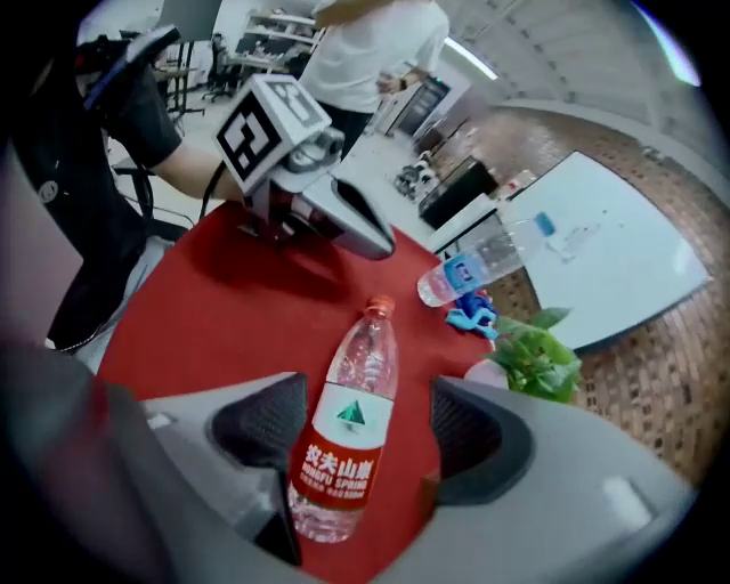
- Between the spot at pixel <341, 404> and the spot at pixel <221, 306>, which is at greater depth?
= spot at pixel <221, 306>
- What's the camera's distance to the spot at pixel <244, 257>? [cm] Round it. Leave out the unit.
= 19
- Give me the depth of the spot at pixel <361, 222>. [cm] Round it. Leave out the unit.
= 16
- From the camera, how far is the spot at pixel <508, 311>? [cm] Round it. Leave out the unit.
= 109
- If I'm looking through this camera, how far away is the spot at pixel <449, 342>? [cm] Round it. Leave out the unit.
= 30
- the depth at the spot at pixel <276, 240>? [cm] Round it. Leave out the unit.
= 20
